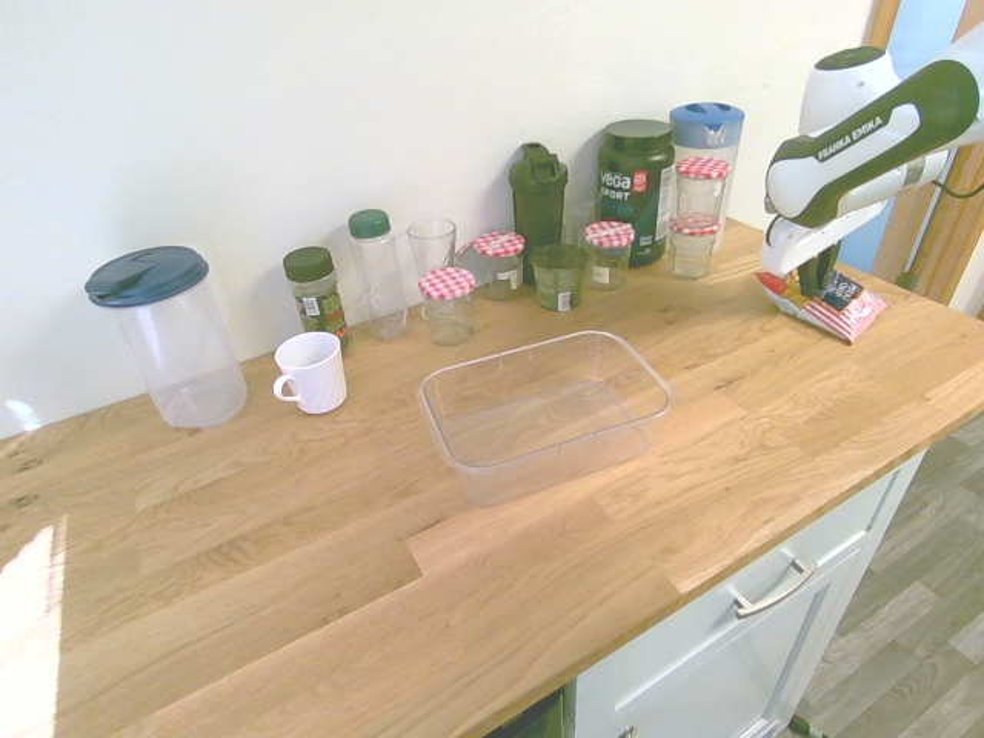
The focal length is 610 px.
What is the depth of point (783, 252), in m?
0.788
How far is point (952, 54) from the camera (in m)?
0.463
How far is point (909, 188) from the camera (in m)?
0.643
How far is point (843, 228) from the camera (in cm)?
81.9
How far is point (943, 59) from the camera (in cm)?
46.9
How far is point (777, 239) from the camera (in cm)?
78.2
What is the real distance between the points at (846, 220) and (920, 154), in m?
0.329
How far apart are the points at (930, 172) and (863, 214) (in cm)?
19.7
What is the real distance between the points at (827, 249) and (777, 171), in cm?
27.2
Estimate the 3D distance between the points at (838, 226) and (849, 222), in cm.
2.0
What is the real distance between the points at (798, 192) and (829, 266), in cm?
29.7
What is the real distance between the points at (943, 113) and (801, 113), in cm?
26.9
